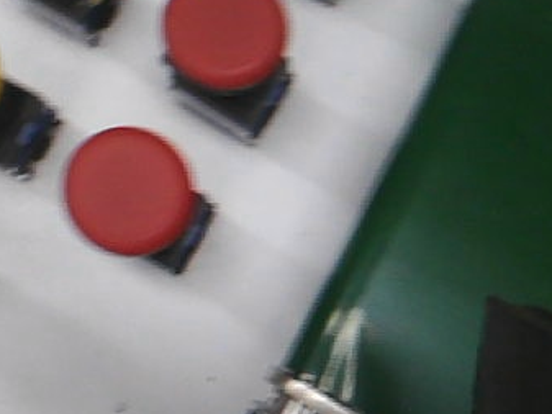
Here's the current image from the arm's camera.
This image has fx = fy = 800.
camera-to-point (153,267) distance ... 29.4 cm
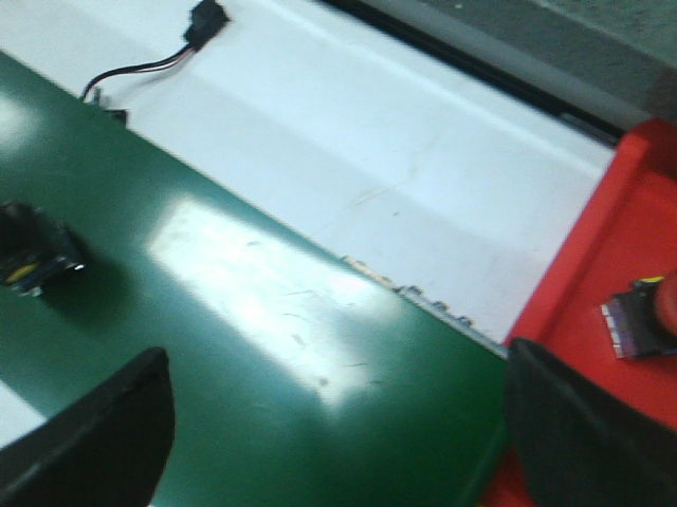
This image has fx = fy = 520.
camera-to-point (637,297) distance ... 26.8 cm
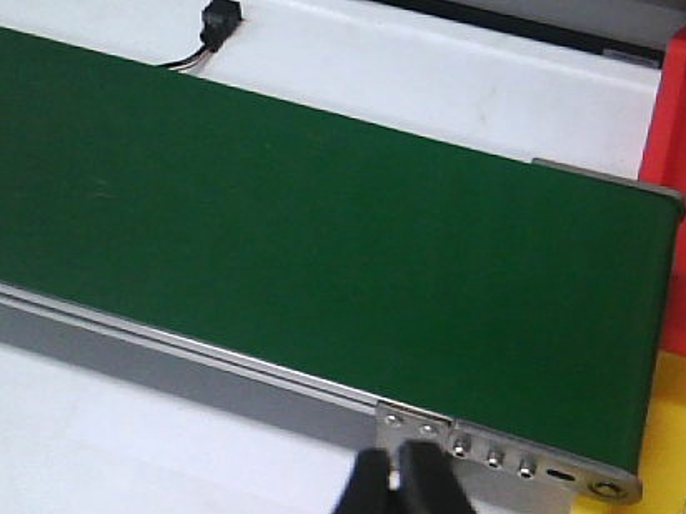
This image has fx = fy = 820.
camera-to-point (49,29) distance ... 58.6 cm
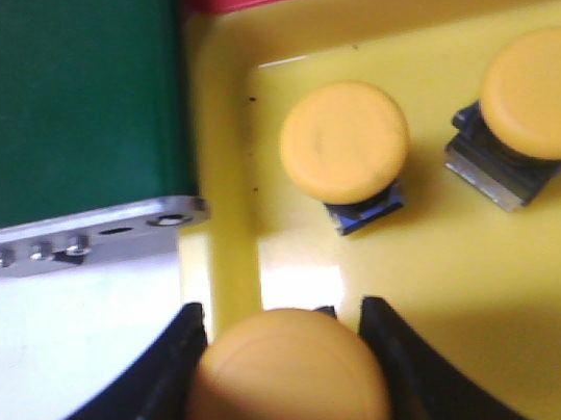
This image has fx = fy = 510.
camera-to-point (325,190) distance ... 14.7 cm
